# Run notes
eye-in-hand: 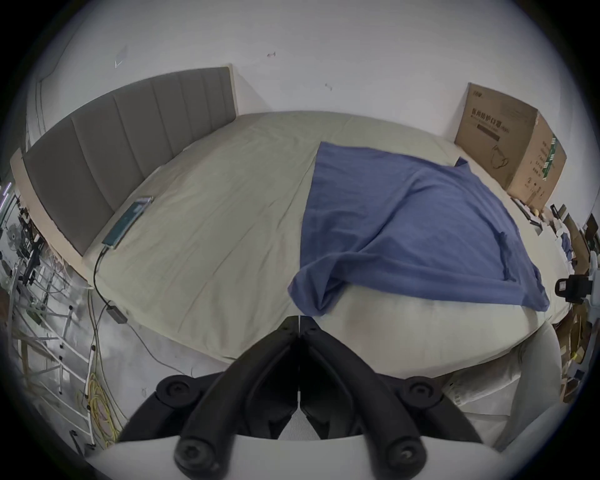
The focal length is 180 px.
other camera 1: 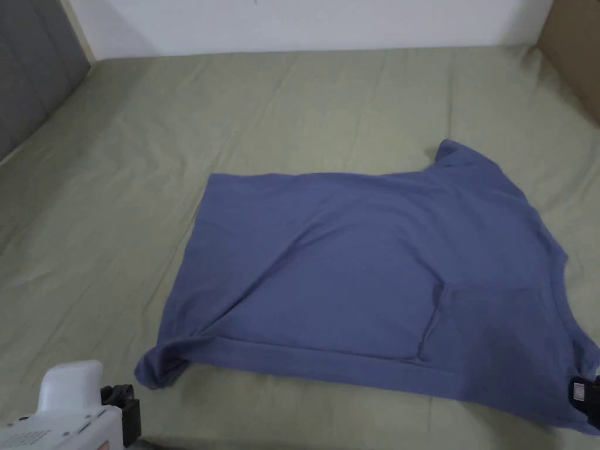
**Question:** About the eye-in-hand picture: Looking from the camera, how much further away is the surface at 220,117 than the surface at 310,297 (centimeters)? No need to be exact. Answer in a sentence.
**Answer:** The distance from the camera to the surface at 220,117 exceeds that to the surface at 310,297 by 56cm.

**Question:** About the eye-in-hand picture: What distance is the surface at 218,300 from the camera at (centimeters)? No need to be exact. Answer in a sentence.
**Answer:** Relative to the camera, the surface at 218,300 sits at a depth of 18cm.

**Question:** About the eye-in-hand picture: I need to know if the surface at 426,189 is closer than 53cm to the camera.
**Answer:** yes

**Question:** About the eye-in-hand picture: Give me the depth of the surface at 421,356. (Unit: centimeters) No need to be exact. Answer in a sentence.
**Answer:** Seen from the camera, the surface at 421,356 lies at a depth of 14cm.

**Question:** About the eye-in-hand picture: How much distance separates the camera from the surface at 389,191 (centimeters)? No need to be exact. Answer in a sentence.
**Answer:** Looking through the camera, the surface at 389,191 is about 32cm away.

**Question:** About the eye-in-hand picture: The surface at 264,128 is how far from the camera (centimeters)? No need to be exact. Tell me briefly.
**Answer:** The camera is separated from the surface at 264,128 by 62cm.

